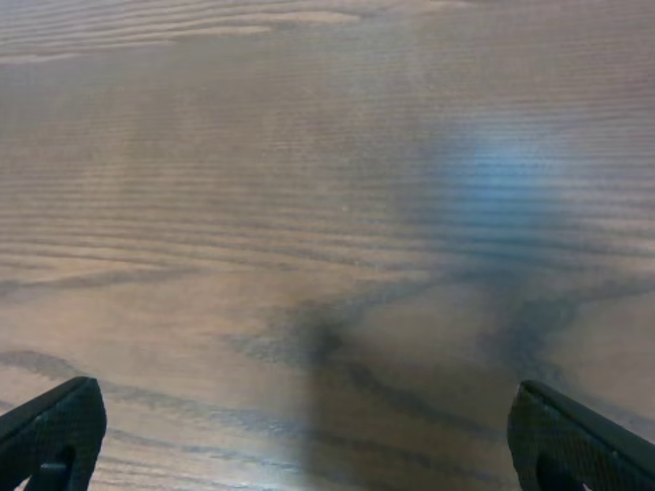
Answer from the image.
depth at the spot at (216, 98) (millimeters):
288
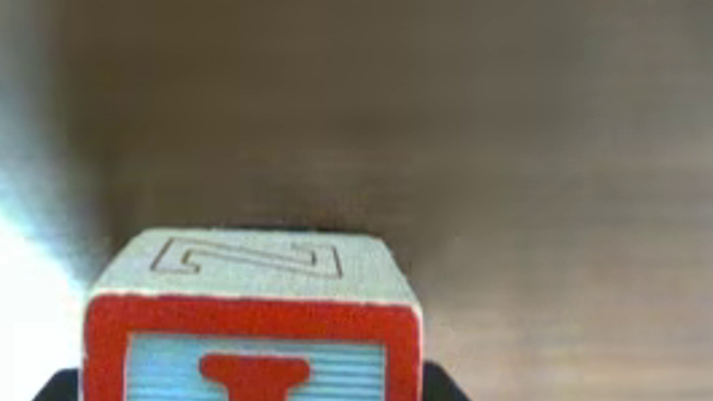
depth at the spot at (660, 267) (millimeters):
119
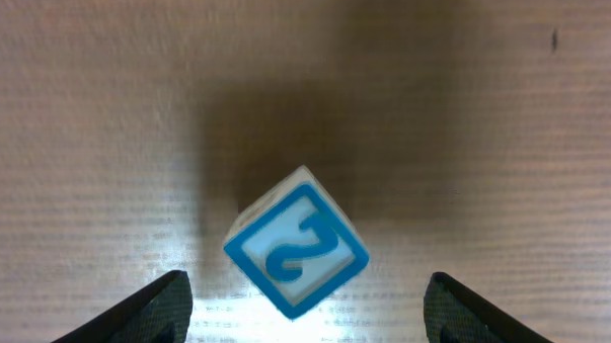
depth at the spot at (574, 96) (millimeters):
116
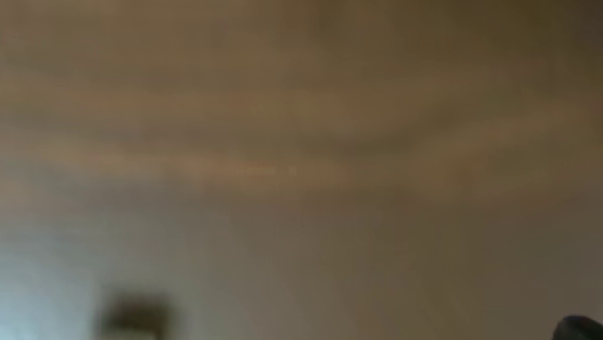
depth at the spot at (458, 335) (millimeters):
294
